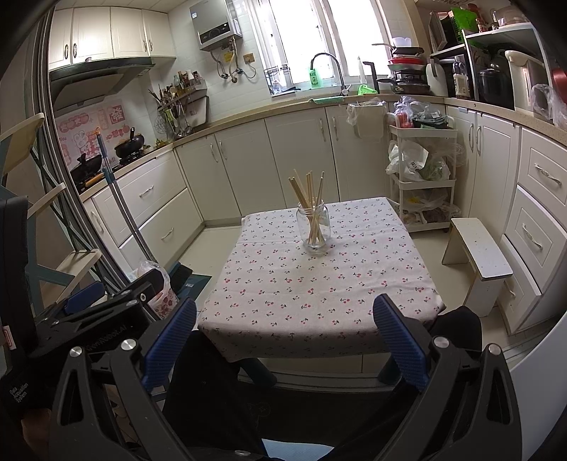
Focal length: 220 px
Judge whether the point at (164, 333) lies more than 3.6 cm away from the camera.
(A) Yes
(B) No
A
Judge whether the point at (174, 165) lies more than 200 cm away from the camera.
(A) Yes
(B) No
B
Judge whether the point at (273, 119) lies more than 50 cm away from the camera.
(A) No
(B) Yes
B
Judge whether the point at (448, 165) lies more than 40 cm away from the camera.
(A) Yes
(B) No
A
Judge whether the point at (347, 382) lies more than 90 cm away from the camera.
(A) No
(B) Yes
A
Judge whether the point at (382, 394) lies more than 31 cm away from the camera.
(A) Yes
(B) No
A
